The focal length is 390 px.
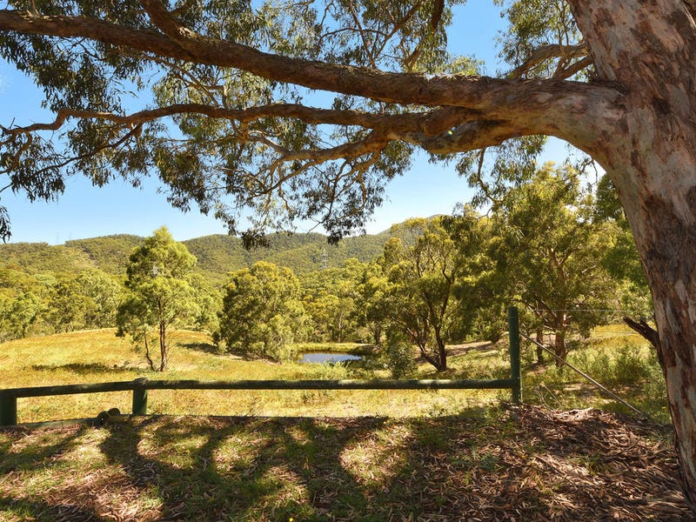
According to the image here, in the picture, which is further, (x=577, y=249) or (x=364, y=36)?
(x=577, y=249)

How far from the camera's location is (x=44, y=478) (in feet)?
9.84

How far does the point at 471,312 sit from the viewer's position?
12617 millimetres

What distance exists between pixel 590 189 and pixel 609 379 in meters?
4.21

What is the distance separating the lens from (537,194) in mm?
10328

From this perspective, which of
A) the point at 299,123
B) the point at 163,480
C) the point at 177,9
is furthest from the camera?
the point at 299,123

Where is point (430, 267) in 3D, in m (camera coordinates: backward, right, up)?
(-15.44, 3.26, -0.26)

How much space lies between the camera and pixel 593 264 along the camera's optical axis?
11.0m

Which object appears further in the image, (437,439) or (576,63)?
(576,63)

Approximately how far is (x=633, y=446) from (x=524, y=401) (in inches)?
53.4

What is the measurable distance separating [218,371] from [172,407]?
8.43m

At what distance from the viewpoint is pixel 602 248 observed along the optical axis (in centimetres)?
1069

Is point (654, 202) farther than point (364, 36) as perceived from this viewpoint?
No

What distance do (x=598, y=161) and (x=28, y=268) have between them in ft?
320

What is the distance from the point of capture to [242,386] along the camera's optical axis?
13.4 feet

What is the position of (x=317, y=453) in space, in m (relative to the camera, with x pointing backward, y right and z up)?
(-3.27, -0.25, -1.62)

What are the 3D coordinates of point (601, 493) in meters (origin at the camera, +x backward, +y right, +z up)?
(-2.47, 1.61, -1.48)

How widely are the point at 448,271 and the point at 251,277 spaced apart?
13624 mm

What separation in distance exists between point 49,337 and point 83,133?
19.7m

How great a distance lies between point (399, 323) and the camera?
16234mm

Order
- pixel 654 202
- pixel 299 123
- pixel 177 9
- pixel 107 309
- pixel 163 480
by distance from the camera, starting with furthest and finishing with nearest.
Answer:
pixel 107 309, pixel 299 123, pixel 177 9, pixel 163 480, pixel 654 202

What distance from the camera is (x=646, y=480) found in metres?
2.59

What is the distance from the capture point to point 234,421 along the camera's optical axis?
155 inches
